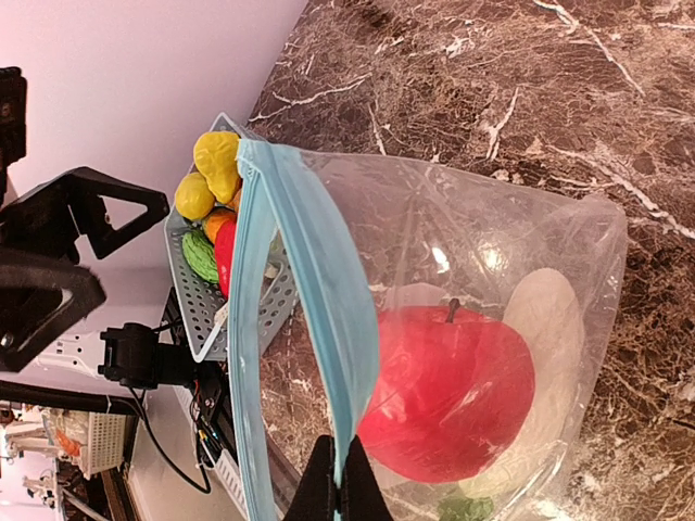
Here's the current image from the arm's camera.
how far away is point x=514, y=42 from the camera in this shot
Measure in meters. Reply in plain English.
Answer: The estimated depth of point x=514, y=42 from the camera is 0.269 m.
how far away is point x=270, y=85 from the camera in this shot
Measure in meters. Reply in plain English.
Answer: The estimated depth of point x=270, y=85 from the camera is 0.588 m.
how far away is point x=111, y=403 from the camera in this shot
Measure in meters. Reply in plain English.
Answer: The estimated depth of point x=111, y=403 from the camera is 0.654 m.
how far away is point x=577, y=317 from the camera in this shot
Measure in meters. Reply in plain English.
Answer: The estimated depth of point x=577, y=317 from the camera is 0.197 m.
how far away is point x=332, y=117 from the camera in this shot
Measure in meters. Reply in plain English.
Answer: The estimated depth of point x=332, y=117 from the camera is 0.434 m.
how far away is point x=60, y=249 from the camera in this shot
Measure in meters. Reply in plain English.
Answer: The estimated depth of point x=60, y=249 from the camera is 0.196 m.
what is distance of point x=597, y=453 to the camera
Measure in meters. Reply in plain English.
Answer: From the lens, point x=597, y=453 is about 0.166 m away.
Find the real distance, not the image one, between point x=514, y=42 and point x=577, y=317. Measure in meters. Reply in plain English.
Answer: Taking depth into account, point x=514, y=42 and point x=577, y=317 are 0.243 m apart.
